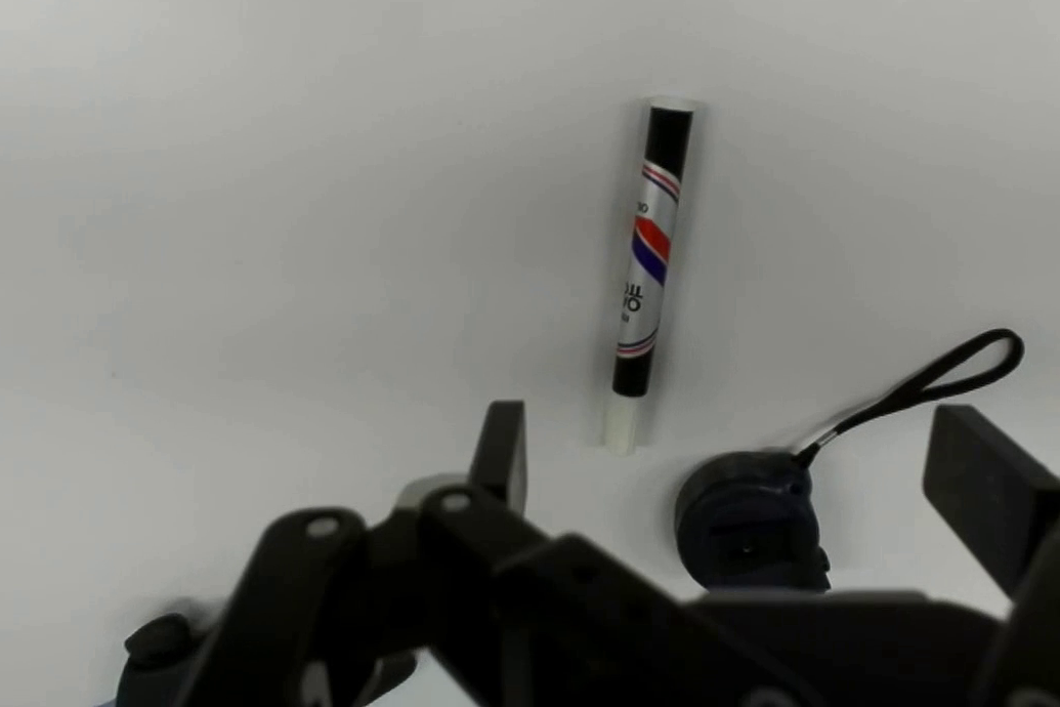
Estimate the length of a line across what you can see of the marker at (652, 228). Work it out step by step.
Actual size: about 14.6 cm
Edges: (618, 451), (672, 107)
Size in pixels = sqrt((672 - 618)^2 + (451 - 107)^2) = 348 px
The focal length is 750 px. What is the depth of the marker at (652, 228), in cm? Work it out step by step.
Depth = focal length * actual size / size in pixels = 750 * 14.6 / 348 = 31.5 cm
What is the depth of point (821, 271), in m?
0.306
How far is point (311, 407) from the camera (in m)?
0.330
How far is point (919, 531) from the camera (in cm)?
35.0
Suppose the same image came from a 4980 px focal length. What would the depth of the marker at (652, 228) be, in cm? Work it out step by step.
Depth = focal length * actual size / size in pixels = 4980 * 14.6 / 348 = 208.9 cm
